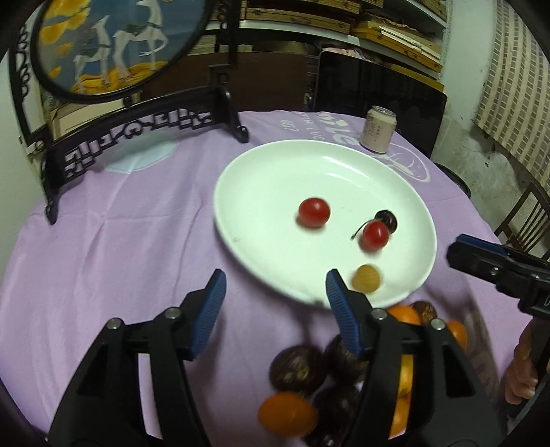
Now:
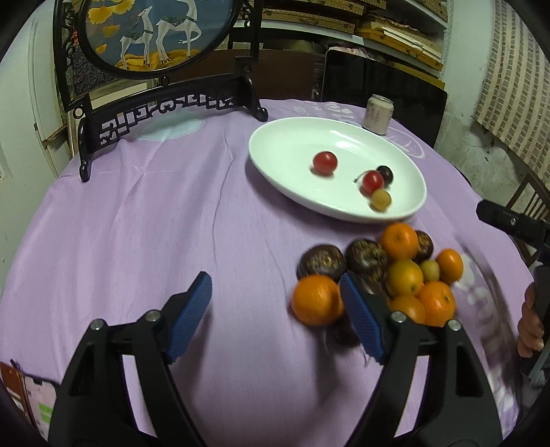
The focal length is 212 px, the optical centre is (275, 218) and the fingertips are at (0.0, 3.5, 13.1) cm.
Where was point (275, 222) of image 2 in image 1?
[245, 304]
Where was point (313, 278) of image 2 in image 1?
[284, 399]
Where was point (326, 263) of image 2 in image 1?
[301, 374]
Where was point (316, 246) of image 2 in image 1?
[293, 348]
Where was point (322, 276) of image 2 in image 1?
[295, 394]
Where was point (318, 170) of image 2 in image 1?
[304, 222]
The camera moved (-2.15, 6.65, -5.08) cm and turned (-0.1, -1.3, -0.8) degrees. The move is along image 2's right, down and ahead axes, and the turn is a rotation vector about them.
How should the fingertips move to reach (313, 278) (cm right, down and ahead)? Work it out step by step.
In image 1: (284, 399)
Lens distortion: too large to triangulate
Estimated depth ~ 14.0 cm
Right of the camera ~ 2.6 cm
Down from the camera ~ 4.2 cm
Offset = (right, down, depth) - fingertips = (2.6, 4.2, 14.0) - (0.0, 3.5, 13.1) = (2.6, 0.7, 0.9) cm
If I closed now, would that point be between the fingertips? maybe
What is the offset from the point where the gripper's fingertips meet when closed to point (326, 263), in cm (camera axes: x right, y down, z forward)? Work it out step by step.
In image 1: (301, 374)
Lens distortion: too large to triangulate
Estimated depth ~ 16.1 cm
Right of the camera ~ 4.0 cm
Down from the camera ~ 3.5 cm
Offset = (right, down, depth) - fingertips = (4.0, 3.5, 16.1) - (0.0, 3.5, 13.1) = (4.0, 0.0, 3.0) cm
If I closed now, would that point be between the fingertips? no
